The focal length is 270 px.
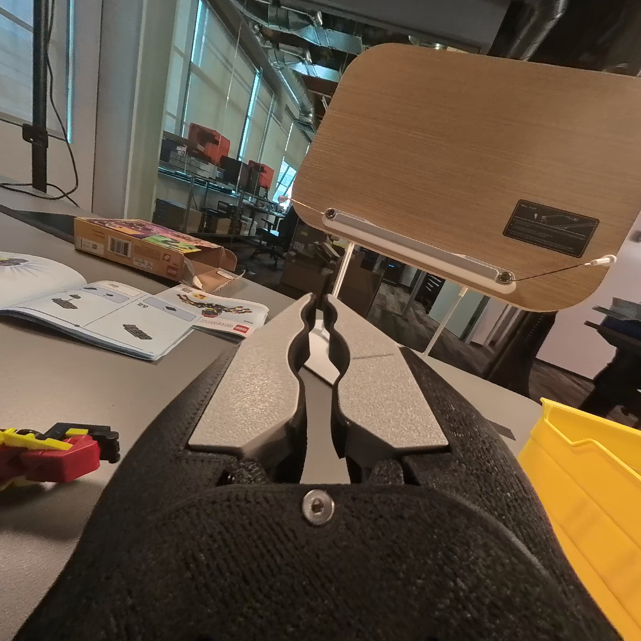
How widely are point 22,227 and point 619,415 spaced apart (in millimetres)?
4180

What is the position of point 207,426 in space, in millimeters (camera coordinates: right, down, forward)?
(-29, 27, 69)

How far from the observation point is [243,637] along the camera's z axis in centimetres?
3.7

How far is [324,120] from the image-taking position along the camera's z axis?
341 millimetres

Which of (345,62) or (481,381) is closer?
(481,381)

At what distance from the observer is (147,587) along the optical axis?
0.041 m

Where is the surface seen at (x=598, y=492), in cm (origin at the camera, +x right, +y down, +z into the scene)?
(13.7, 8.5, 13.3)

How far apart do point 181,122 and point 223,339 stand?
183.21 inches

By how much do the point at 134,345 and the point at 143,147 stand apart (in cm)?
368.5

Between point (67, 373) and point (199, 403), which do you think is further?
point (67, 373)

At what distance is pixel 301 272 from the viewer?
2.878 meters

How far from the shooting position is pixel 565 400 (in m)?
2.891

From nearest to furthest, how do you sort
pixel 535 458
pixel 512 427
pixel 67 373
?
1. pixel 535 458
2. pixel 67 373
3. pixel 512 427

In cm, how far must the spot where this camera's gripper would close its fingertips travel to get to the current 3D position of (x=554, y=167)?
29.1

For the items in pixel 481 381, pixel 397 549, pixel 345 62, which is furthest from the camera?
pixel 345 62

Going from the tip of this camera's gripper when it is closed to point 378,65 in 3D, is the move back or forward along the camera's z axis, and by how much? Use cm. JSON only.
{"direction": "forward", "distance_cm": 17.1}

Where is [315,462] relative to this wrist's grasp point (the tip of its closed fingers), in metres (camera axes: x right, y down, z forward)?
(-0.003, 0.117, 0.044)

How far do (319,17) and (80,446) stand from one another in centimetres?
395.6

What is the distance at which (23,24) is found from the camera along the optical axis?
2057 mm

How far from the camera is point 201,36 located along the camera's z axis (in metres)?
3.448

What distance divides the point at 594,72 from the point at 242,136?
5.864 m

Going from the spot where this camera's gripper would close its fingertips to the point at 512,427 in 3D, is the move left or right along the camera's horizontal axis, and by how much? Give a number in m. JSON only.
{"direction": "right", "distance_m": 0.253}

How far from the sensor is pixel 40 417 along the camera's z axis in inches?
6.23

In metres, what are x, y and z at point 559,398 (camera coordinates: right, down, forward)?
(2.608, 0.846, 2.932)

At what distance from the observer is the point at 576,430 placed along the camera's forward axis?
17.4 centimetres

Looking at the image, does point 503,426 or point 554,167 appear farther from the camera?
point 503,426
